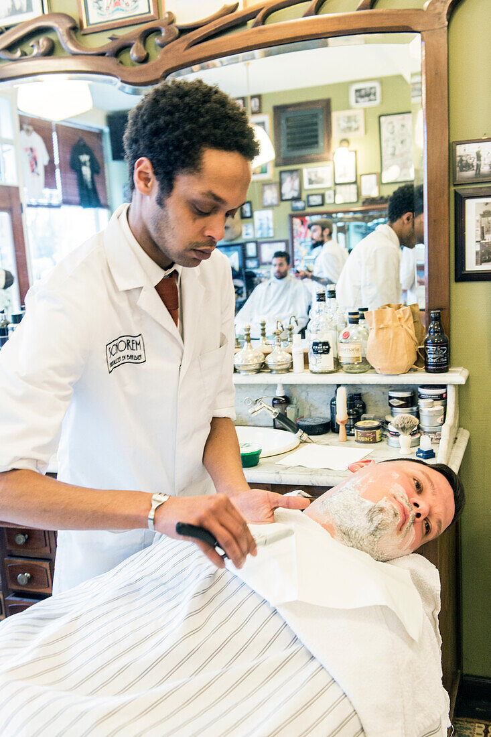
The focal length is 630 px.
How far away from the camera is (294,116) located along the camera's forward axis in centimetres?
260

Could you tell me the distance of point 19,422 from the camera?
47.5 inches

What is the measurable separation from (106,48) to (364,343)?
1.66 meters

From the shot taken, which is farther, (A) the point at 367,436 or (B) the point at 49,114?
(B) the point at 49,114

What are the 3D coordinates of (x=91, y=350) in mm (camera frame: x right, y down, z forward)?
(-342, -41, 1394)

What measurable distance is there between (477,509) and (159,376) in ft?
5.00

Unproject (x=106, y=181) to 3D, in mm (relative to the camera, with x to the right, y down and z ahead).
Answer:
(-665, -895, 3014)

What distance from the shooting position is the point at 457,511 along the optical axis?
165cm

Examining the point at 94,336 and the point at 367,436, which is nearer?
the point at 94,336

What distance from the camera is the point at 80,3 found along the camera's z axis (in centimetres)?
273

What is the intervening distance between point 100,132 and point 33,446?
2197 millimetres

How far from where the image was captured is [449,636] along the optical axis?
220 cm

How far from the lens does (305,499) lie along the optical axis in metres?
1.39

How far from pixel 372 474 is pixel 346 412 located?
895mm

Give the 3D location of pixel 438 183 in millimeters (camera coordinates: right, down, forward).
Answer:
(716, -687, 2330)

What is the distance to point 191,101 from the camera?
130 centimetres

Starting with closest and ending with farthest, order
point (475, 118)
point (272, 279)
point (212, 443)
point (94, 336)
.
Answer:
point (94, 336)
point (212, 443)
point (475, 118)
point (272, 279)

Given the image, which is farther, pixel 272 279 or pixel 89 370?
pixel 272 279

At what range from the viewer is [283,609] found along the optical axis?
1178 millimetres

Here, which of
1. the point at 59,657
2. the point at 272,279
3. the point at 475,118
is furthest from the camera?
the point at 272,279

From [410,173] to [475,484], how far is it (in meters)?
1.23

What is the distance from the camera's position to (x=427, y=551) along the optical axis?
6.27 feet

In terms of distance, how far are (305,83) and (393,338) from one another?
3.65 ft
